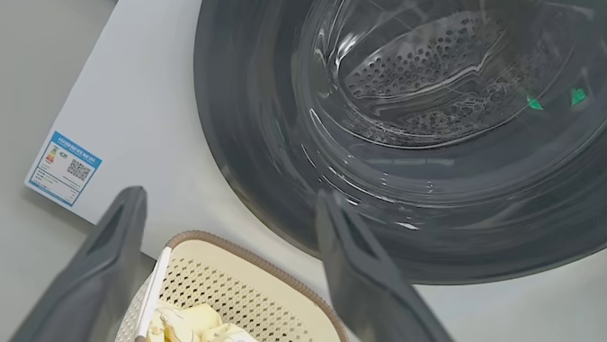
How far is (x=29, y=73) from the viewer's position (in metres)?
0.673

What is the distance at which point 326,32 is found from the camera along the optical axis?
434mm

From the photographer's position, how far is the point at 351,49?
466 mm

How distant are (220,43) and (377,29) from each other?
165mm

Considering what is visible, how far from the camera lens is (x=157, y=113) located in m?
0.458

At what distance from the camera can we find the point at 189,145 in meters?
0.483

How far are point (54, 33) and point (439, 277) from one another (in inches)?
30.41

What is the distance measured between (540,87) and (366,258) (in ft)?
1.525

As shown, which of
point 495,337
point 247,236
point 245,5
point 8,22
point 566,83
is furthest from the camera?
point 495,337

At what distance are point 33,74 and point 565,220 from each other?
30.23 inches

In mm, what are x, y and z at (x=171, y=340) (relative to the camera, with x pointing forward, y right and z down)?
(529, -159, 205)

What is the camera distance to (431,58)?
1.567 feet

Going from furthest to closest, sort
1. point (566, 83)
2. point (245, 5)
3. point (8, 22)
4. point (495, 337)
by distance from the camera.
point (495, 337) → point (8, 22) → point (566, 83) → point (245, 5)

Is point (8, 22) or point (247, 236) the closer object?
point (247, 236)

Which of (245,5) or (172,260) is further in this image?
(172,260)

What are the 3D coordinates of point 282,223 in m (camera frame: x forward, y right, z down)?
(0.511, -0.025, 0.060)

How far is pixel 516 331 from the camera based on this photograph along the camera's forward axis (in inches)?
55.94

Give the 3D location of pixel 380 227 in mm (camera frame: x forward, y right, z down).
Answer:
(516, 83, 62)

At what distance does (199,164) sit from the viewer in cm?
49.9

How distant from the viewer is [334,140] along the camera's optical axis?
51.4 centimetres

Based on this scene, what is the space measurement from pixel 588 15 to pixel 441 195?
8.66 inches

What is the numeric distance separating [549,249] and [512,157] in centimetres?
10.2

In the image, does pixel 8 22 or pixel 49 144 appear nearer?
pixel 49 144
